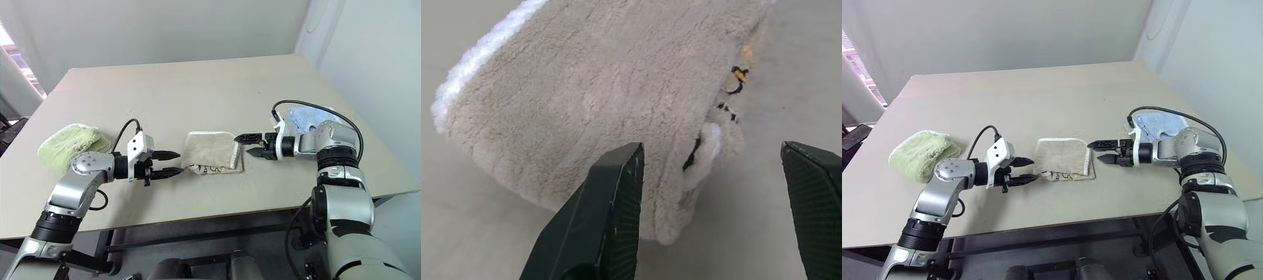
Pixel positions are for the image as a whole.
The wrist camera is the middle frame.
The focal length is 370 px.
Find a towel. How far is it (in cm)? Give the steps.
Pixel: (614, 76)
Opposite edges: (480, 38), (739, 121)
Apparent size = √((739 - 480)² + (121 - 38)²) = 272 px
True size ≈ 11.2 cm
Distance = focal length × true size / apparent size = 370 × 11.2 / 272 = 15.2 cm
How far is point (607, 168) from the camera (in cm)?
7.9
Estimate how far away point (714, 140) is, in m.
0.13
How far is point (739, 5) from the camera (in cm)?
17.5
